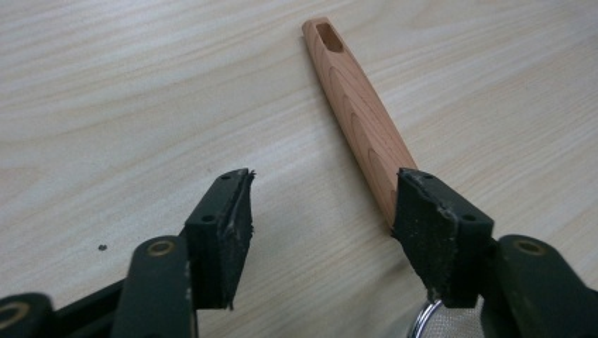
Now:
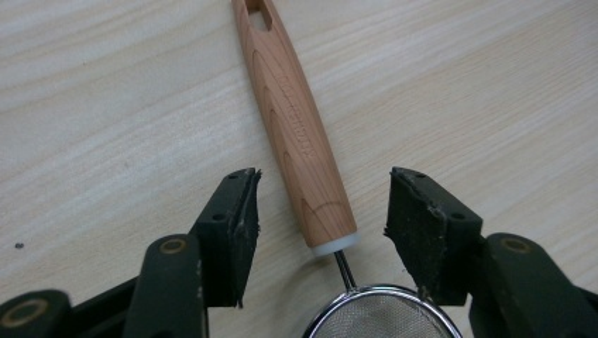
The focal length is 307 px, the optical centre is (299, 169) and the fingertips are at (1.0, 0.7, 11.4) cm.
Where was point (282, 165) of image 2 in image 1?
[367, 163]
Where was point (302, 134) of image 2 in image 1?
[384, 133]
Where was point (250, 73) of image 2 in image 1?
[324, 90]
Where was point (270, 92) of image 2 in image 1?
[349, 99]
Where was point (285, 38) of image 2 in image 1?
[355, 60]
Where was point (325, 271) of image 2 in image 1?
[407, 278]
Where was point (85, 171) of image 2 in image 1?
[170, 175]
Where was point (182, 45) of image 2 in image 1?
[260, 69]
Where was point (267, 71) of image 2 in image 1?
[345, 82]
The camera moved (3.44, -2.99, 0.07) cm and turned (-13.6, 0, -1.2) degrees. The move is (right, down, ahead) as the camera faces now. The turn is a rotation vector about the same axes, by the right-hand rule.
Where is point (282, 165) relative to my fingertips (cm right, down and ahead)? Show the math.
Same point in image 1: (367, 163)
Lens distortion: small
With the camera's turn undone = (367, 163) rotated by (13.6, 0, 1.2) degrees = (370, 90)
Disparity in x = 370 - 282 = 88 px
Pixels from centre = 370 - 299 = 71 px
Depth = (focal length * move right - pixels from centre * move ahead) / disparity = (307 * 3.44 - 71 * 0.07) / 88 = (1056.08 - 4.97) / 88 = 1051.11 / 88 = 11.9 cm
Right of the camera = (x - centre x) * depth / focal length = (282 - 299) * 11.9 / 307 = -0.7 cm
Down from the camera = (y - centre y) * depth / focal length = (165 - 169) * 11.9 / 307 = -0.2 cm
Offset = (right, down, depth) - fingertips = (-0.7, -0.2, 11.9) - (1.0, 0.7, 11.4) = (-1.7, -0.9, 0.5) cm
Between the fingers? maybe
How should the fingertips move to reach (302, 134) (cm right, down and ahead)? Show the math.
Same point in image 1: (384, 133)
Lens distortion: small
With the camera's turn undone = (384, 133) rotated by (13.6, 0, 1.2) degrees = (391, 57)
Disparity in x = 391 - 302 = 89 px
Pixels from centre = 391 - 299 = 92 px
Depth = (focal length * move right - pixels from centre * move ahead) / disparity = (307 * 3.44 - 92 * 0.07) / 89 = (1056.08 - 6.44) / 89 = 1049.64 / 89 = 11.8 cm
Right of the camera = (x - centre x) * depth / focal length = (302 - 299) * 11.8 / 307 = 0.1 cm
Down from the camera = (y - centre y) * depth / focal length = (134 - 169) * 11.8 / 307 = -1.3 cm
Offset = (right, down, depth) - fingertips = (0.1, -1.3, 11.8) - (1.0, 0.7, 11.4) = (-0.9, -2.0, 0.4) cm
Between the fingers? no
